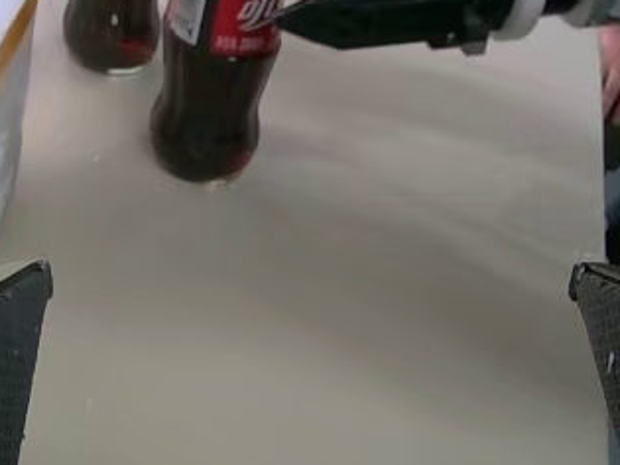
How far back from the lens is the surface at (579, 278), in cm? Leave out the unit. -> 10.4
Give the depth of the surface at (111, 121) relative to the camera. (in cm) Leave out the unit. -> 40.9
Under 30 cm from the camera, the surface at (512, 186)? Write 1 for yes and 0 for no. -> 0
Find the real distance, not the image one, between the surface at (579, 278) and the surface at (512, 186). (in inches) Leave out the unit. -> 14.0
